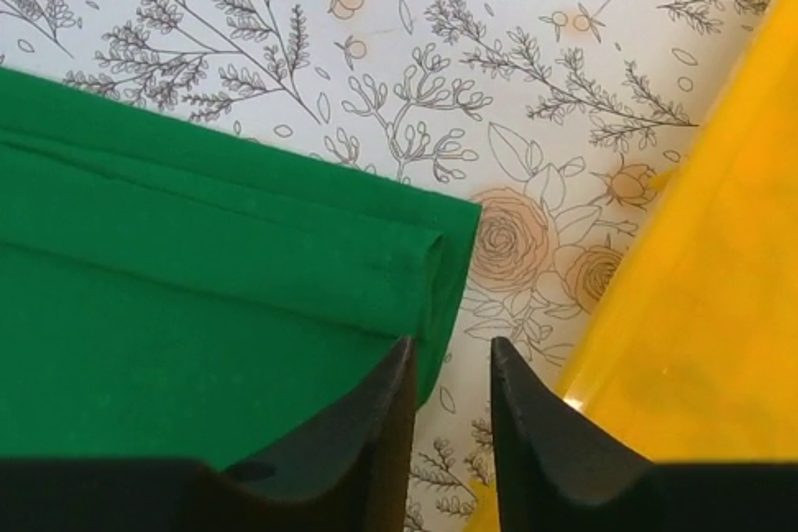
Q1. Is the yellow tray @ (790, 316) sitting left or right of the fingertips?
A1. Right.

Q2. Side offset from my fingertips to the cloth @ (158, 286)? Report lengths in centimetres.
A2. Left by 10.0 centimetres.

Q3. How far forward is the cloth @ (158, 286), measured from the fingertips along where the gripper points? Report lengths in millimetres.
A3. Around 54 millimetres.

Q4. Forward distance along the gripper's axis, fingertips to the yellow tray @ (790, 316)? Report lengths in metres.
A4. Around 0.065 metres.

